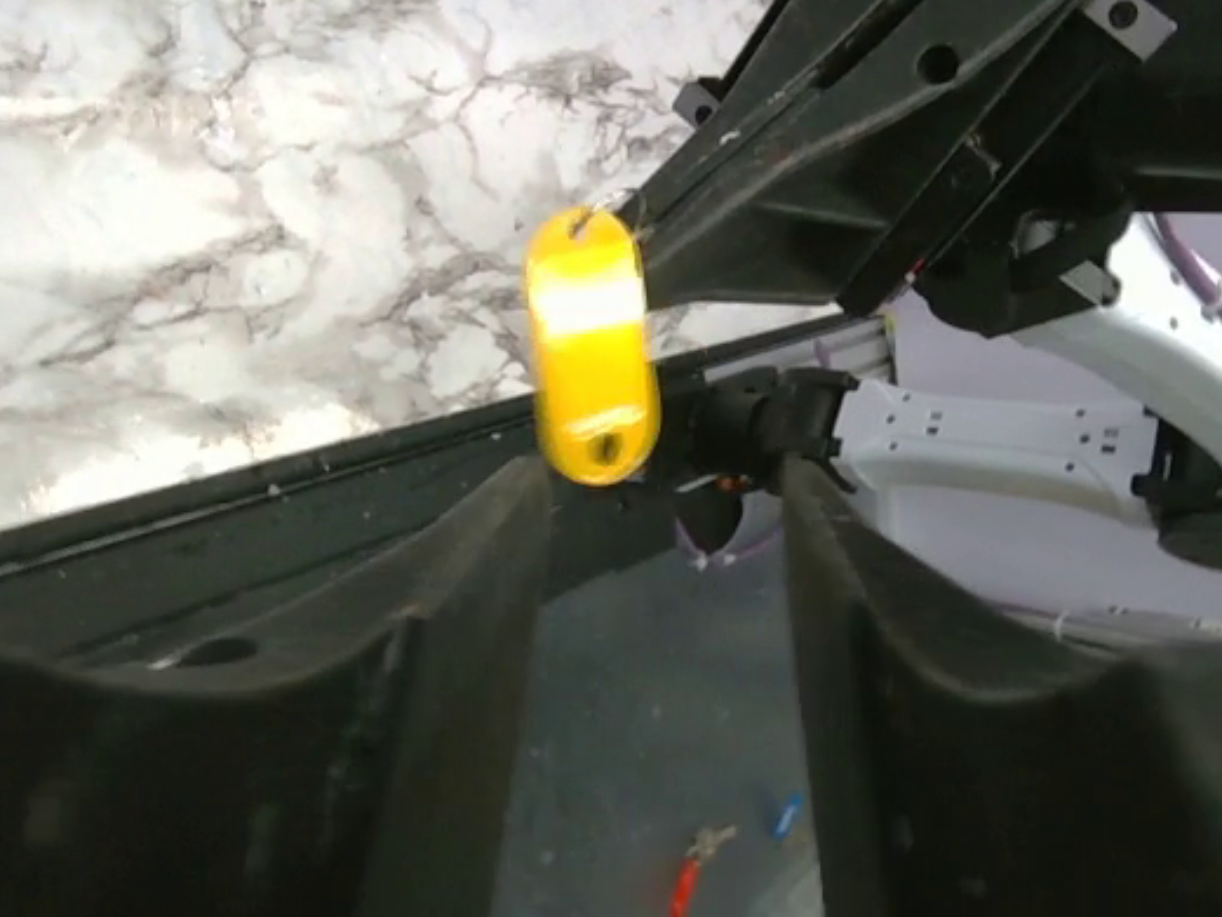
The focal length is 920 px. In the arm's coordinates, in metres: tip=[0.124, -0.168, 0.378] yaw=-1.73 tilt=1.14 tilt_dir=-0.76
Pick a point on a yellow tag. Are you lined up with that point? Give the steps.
Yellow tag: pixel (586, 283)
Spot straight below the gripper: (17, 395)
Error right in the image ≈ -0.003 m
Error up in the image ≈ 0.032 m
Image right, in the arm's axes = (cos(yaw), sin(yaw)) = (cos(-1.73), sin(-1.73)) = (-0.159, -0.987)
Image up, in the arm's axes = (-sin(yaw), cos(yaw)) = (0.987, -0.159)
Move = error right × image right + error up × image up = -0.003 × (-0.159, -0.987) + 0.032 × (0.987, -0.159) = (0.032, -0.002) m
Goal = tip + move = (0.124, -0.168) + (0.032, -0.002) = (0.156, -0.170) m
Length of the move = √(0.032² + (-0.002)²) = 0.032 m
Lined up (within 0.02 m)? 0.032 ≥ 0.02, so no
